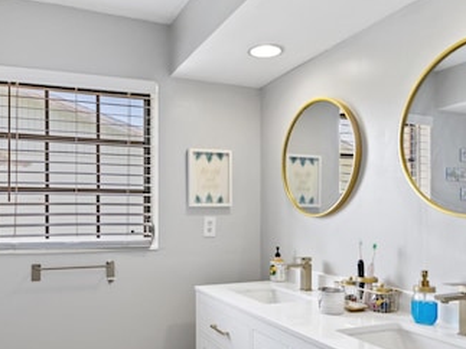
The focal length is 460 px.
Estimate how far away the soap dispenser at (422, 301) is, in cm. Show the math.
Edge pixels: (425, 269), (425, 325)
Physical size ≈ 18.9 cm
Size in pixels = 325 - 269 = 56 px
Depth = focal length · physical size / size in pixels = 460 · 18.9 / 56 = 155.2 cm
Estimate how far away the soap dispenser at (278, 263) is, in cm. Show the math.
Edge pixels: (278, 246), (277, 281)
Physical size ≈ 19.2 cm
Size in pixels = √((278 - 277)² + (281 - 246)²) = 35 px
Depth = focal length · physical size / size in pixels = 460 · 19.2 / 35 = 252.3 cm
